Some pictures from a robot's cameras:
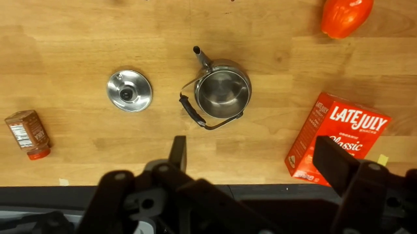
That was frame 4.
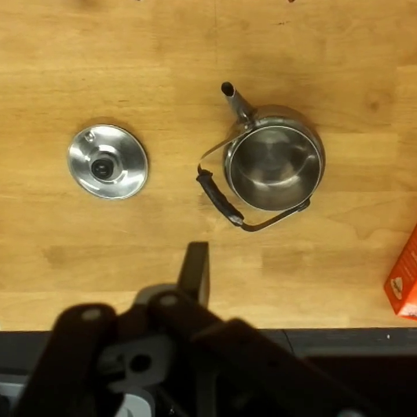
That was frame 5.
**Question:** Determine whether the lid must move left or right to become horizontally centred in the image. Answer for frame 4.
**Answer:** right

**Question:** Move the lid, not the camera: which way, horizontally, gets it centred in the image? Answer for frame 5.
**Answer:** right

